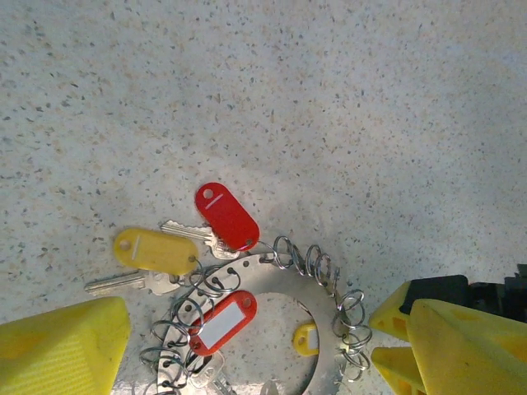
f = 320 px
Which direction, right or left, would a robot push the red-tagged key @ <231, 222> to get it to the yellow-tagged key @ <142, 248>? left
gripper left or right of the silver key @ <203, 234>? right
fingertips past the yellow-tagged key @ <142, 248> after moving the gripper 20 centimetres forward? (yes/no) yes
